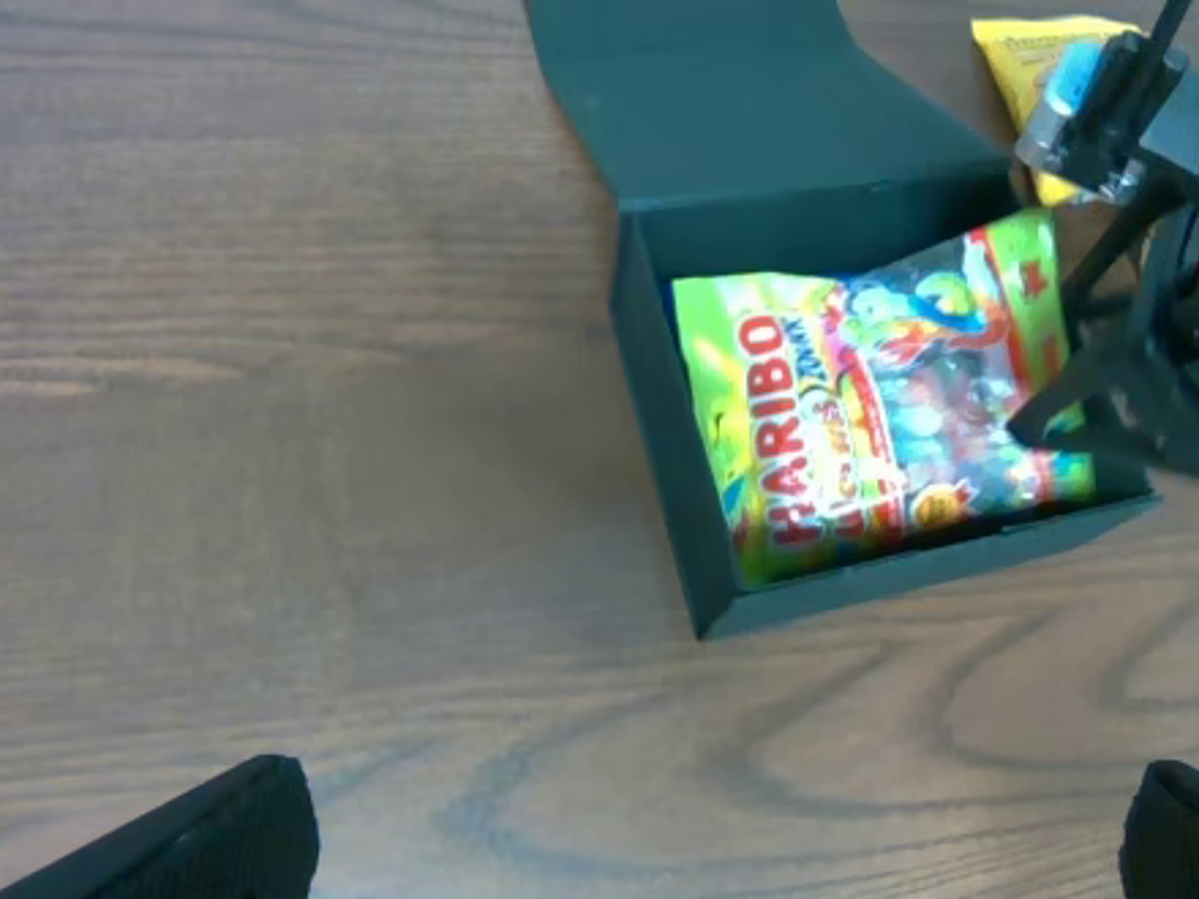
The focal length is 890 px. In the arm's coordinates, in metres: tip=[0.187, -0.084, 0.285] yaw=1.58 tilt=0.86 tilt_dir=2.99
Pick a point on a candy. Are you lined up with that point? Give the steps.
Candy: pixel (865, 371)
Spot straight below the gripper: (572, 843)
Error right in the image ≈ 0.113 m
Error up in the image ≈ 0.198 m
Image right, in the arm's axes = (cos(yaw), sin(yaw)) = (cos(1.58), sin(1.58)) = (-0.009, 1.000)
Image up, in the arm's axes = (-sin(yaw), cos(yaw)) = (-1.000, -0.009)
Move = error right * image right + error up * image up = 0.113 * (-0.009, 1.000) + 0.198 * (-1.000, -0.009) = (-0.199, 0.111) m
Target = tip + move = (0.187, -0.084) + (-0.199, 0.111) = (-0.012, 0.027) m
Distance to move = sqrt((-0.199)^2 + 0.111^2) = 0.228 m
Lined up (within 0.02 m)? 0.228 >= 0.02, so no
